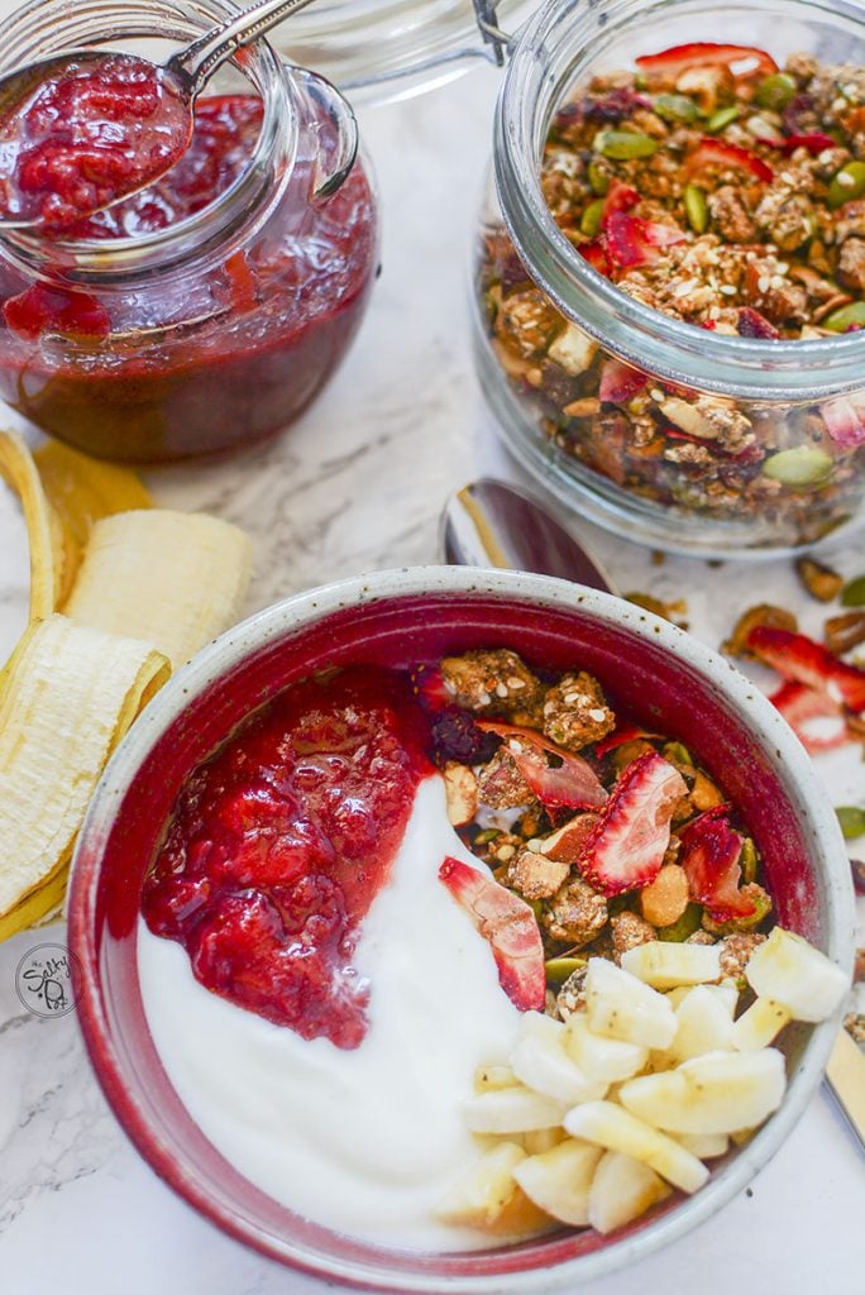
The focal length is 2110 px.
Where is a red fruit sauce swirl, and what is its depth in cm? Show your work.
Location: (292, 849)
Edges: (238, 1004), (358, 667)
Apparent size = √((358 − 238)² + (1004 − 667)²) = 358 px
Actual size ≈ 6.3 cm
Depth = focal length × actual size ÷ apparent size = 2110 × 6.3 ÷ 358 = 37.1 cm
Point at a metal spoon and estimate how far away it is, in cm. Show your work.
Location: (512, 535)
Edges: (444, 506), (616, 591)
Apparent size = √((616 − 444)² + (591 − 506)²) = 192 px
Actual size ≈ 3.9 cm
Depth = focal length × actual size ÷ apparent size = 2110 × 3.9 ÷ 192 = 42.9 cm
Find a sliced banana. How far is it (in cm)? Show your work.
Location: (162, 579)
Edges: (75, 584), (251, 572)
Apparent size = √((251 − 75)² + (584 − 572)²) = 176 px
Actual size ≈ 3.5 cm
Depth = focal length × actual size ÷ apparent size = 2110 × 3.5 ÷ 176 = 42.0 cm
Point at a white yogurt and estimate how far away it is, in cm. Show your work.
Location: (364, 1093)
Edges: (267, 1190), (473, 860)
Apparent size = √((473 − 267)² + (1190 − 860)²) = 389 px
Actual size ≈ 6.7 cm
Depth = focal length × actual size ÷ apparent size = 2110 × 6.7 ÷ 389 = 36.3 cm
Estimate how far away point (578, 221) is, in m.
0.420
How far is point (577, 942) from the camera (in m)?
0.376
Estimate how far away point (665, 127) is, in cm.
42.9
